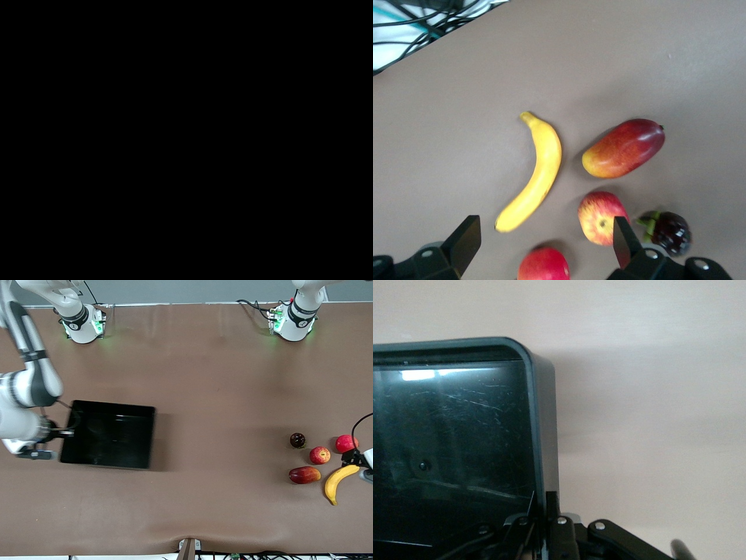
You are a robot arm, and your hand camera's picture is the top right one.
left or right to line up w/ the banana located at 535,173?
Left.
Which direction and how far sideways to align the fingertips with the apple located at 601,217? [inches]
Right by 2.5 inches.
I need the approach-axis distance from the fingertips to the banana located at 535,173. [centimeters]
17.4 centimeters.
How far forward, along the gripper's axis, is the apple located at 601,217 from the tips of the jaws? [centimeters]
13.5 centimeters.
